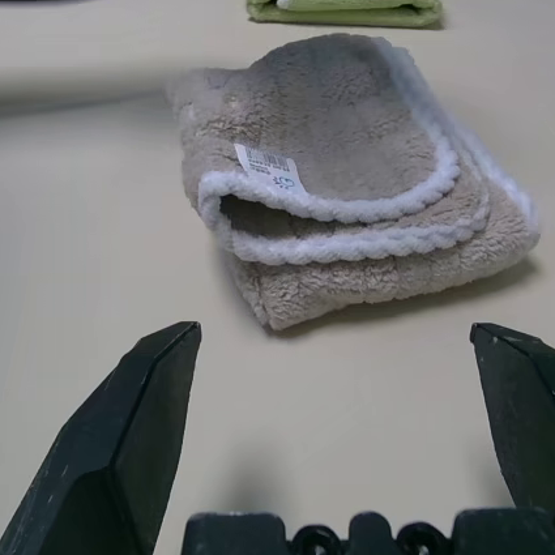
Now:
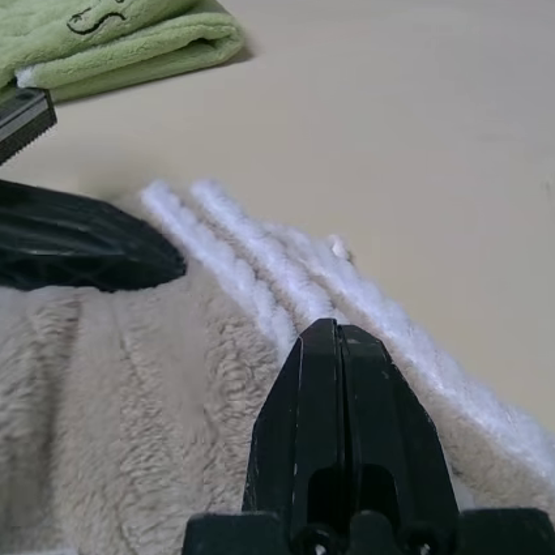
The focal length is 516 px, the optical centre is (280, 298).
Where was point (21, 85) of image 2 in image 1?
[279, 4]
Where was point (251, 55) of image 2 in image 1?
[443, 27]
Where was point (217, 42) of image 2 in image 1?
[421, 10]
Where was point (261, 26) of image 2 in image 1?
[459, 9]
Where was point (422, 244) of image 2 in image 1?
[514, 157]
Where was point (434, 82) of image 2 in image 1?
out of view
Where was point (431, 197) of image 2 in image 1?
[534, 138]
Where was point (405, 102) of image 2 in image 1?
[546, 84]
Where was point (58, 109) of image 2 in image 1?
[295, 27]
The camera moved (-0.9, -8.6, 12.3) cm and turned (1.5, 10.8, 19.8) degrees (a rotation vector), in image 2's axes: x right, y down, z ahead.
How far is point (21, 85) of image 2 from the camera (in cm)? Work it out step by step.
Match in image 1: (279, 4)
Lens distortion: small
Without the rotation = (279, 4) rotated by (-1.5, -10.8, -19.8) degrees = (83, 46)
Disparity in x = 83 − 21 = 62 px
Pixels from centre = 83 − 280 = -197 px
Depth = (focal length × move right − pixels from centre × move ahead) ÷ disparity = (516 × (-0.9) − (-197) × 12.3) ÷ 62 = (-464.4 − (-2423.1)) ÷ 62 = 1958.7 ÷ 62 = 31.6 cm
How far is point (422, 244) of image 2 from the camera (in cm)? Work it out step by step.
Match in image 1: (514, 157)
Lens distortion: small
Without the rotation = (514, 157) rotated by (-1.5, -10.8, -19.8) degrees = (351, 128)
Disparity in y = 128 − 244 = -116 px
Pixels from centre = 128 − 298 = -170 px
Depth = (focal length × move down − pixels from centre × move ahead) ÷ disparity = (516 × (-8.6) − (-170) × 12.3) ÷ (-116) = (-4437.6 − (-2091)) ÷ (-116) = -2346.6 ÷ (-116) = 20.2 cm
